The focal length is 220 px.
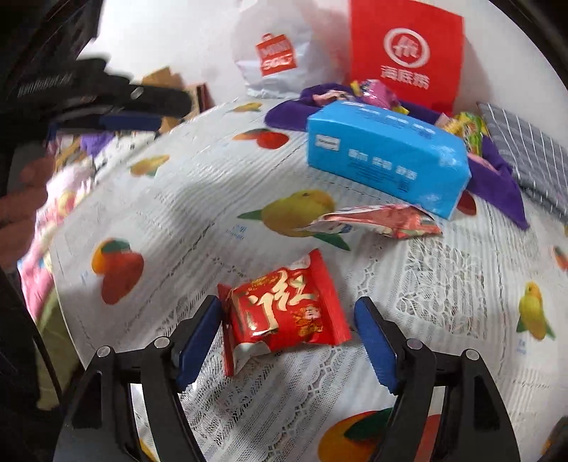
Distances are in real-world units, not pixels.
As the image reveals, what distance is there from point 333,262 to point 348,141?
0.112m

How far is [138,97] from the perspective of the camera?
0.249 feet

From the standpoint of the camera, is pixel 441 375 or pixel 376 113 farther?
pixel 376 113

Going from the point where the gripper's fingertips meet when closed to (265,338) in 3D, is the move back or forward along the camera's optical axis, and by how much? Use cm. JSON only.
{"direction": "back", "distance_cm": 3.6}

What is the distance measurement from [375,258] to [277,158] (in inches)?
6.21

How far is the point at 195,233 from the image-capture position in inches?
6.48

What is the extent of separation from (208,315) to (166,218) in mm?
129

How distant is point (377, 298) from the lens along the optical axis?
0.121m

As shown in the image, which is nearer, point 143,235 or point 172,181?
point 143,235

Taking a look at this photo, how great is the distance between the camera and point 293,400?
0.293 feet

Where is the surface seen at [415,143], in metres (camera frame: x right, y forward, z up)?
(0.103, 0.143, 0.080)

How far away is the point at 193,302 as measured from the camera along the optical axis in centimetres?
12.7

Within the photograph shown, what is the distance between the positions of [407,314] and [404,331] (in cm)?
1.1

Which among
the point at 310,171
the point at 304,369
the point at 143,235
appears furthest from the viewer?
the point at 310,171

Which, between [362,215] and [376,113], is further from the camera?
[376,113]

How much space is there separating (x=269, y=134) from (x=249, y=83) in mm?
290

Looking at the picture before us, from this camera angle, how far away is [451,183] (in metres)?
0.141

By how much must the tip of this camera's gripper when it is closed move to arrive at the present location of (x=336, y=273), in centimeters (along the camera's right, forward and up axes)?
(2.9, 0.6, 1.6)

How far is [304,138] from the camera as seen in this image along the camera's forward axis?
0.873ft

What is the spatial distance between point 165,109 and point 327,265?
13.9cm

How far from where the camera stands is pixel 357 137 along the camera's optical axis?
6.67 inches

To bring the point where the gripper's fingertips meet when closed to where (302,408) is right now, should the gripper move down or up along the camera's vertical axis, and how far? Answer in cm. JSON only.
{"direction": "down", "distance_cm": 4.7}

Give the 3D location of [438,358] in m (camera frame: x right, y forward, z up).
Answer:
(0.059, 0.062, -0.046)

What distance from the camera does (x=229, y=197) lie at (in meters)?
0.191

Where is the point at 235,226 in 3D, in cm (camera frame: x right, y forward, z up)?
(-4.1, 16.5, 1.2)

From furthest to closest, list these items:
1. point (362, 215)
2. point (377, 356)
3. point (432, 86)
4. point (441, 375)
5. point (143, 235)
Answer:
point (432, 86), point (143, 235), point (362, 215), point (377, 356), point (441, 375)

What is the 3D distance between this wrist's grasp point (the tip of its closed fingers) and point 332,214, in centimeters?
6.0
